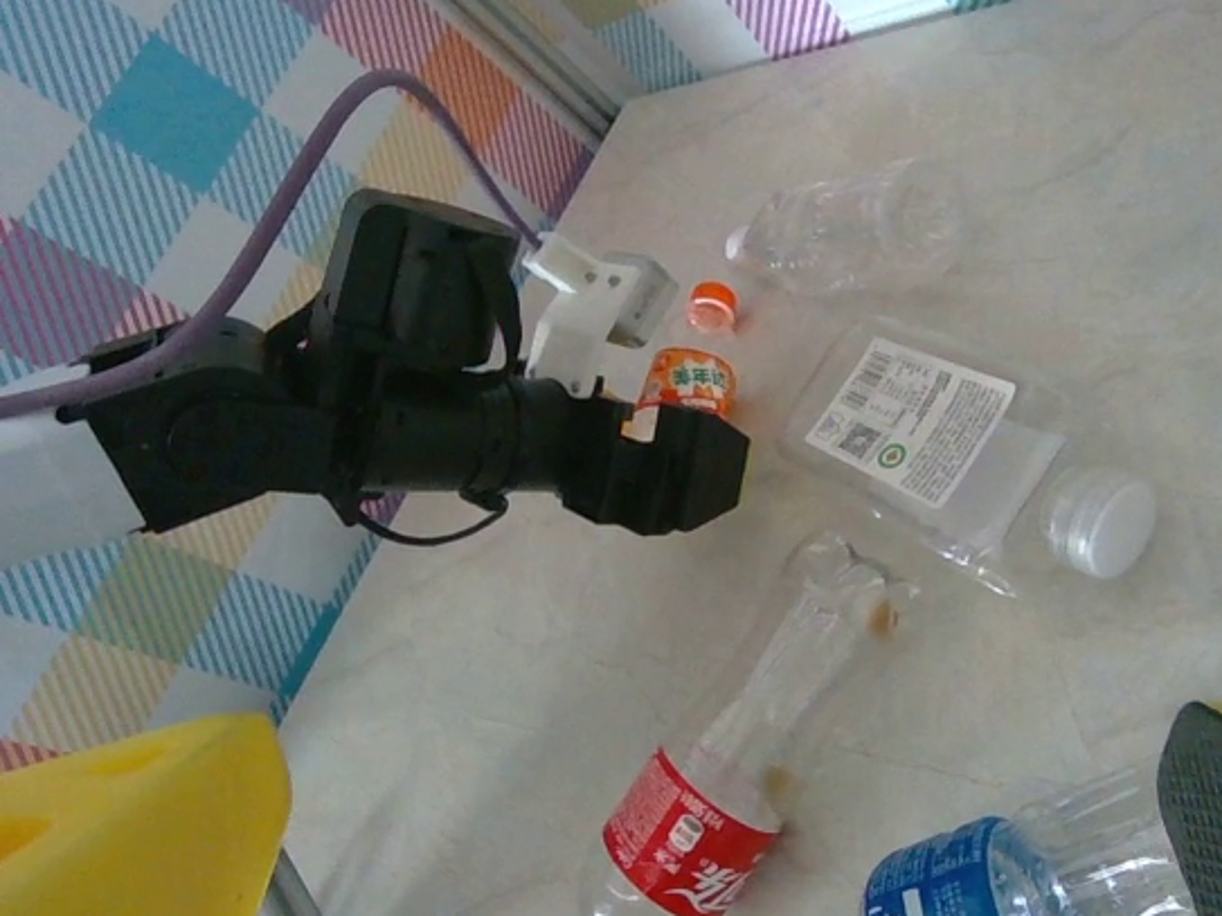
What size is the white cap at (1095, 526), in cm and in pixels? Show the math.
Physical size ≈ 3.9 cm
Endpoints: (1075, 568), (1123, 471)
Size in the image = √((1123 - 1075)² + (568 - 471)²) = 108 px
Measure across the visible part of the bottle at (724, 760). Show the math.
Physical size ≈ 5.7 cm
Endpoints: (677, 727), (788, 804)
Size in the image = √((788 - 677)² + (804 - 727)²) = 135 px
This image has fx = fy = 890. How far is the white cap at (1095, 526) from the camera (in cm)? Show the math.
Distance from the camera = focal length × physical size / size in the image = 890 × 3.9 / 108 = 32.1 cm
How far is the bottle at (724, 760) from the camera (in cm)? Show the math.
Distance from the camera = focal length × physical size / size in the image = 890 × 5.7 / 135 = 37.6 cm
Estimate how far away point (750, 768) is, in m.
0.372
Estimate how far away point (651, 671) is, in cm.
48.2
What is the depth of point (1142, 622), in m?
0.327
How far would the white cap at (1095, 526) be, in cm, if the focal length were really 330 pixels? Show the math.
Distance from the camera = focal length × physical size / size in the image = 330 × 3.9 / 108 = 11.9 cm
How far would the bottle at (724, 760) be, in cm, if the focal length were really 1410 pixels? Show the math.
Distance from the camera = focal length × physical size / size in the image = 1410 × 5.7 / 135 = 59.5 cm
